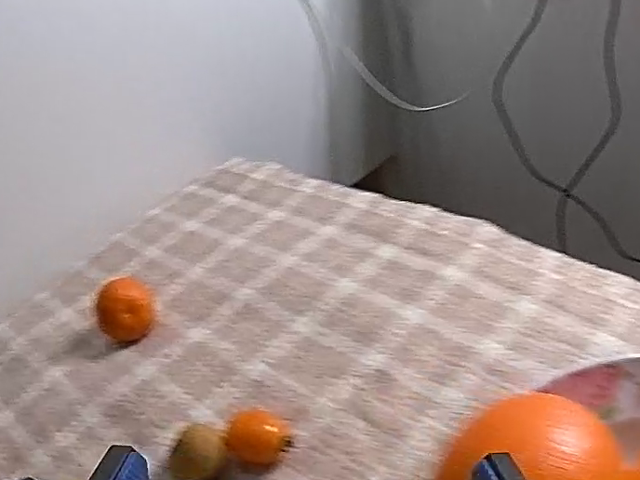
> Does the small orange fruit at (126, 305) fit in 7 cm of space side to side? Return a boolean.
true
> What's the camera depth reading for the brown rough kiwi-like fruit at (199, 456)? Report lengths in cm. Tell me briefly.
Close to 24.6 cm.
